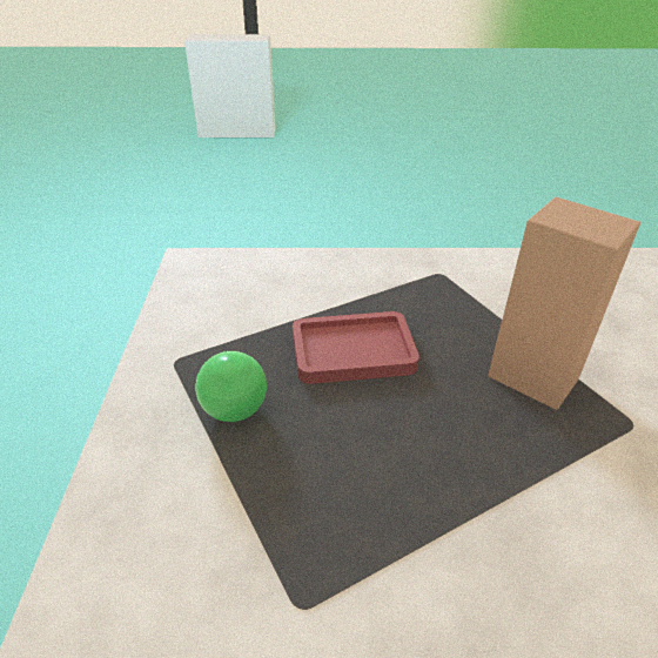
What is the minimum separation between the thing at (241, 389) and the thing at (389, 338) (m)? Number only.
0.04
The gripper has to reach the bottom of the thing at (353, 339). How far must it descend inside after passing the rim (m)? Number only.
0.01
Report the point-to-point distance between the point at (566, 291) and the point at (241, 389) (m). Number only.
0.30
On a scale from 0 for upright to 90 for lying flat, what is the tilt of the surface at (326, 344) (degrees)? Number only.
90
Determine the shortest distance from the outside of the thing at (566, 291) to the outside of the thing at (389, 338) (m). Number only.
0.07
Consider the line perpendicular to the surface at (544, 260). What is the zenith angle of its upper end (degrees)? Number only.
90
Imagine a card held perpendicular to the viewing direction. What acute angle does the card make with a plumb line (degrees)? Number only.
39
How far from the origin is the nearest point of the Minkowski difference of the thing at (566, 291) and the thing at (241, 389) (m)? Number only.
0.23
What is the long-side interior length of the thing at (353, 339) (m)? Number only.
0.11
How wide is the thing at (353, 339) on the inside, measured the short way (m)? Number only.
0.07
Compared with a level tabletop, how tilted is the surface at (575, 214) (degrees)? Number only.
0
